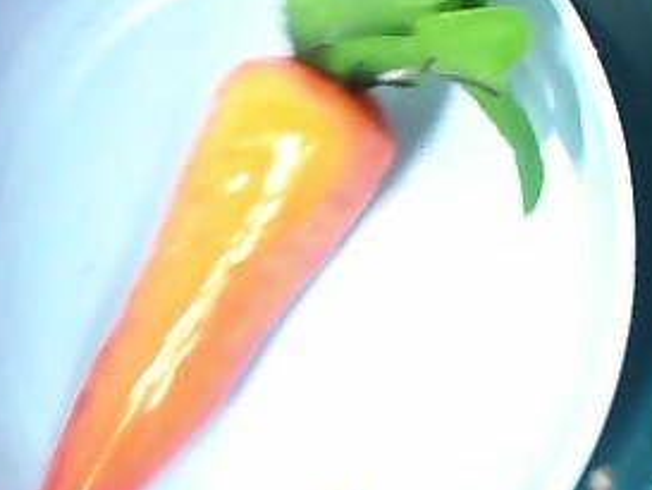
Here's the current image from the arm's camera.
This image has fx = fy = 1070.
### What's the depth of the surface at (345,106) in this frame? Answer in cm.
22.3 centimetres

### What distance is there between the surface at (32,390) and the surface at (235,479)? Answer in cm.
6.0 centimetres

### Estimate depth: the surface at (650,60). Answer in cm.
23.1 centimetres

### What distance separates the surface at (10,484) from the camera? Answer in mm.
283 millimetres

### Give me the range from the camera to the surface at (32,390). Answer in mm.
291 millimetres

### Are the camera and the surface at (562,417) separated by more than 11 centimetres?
yes

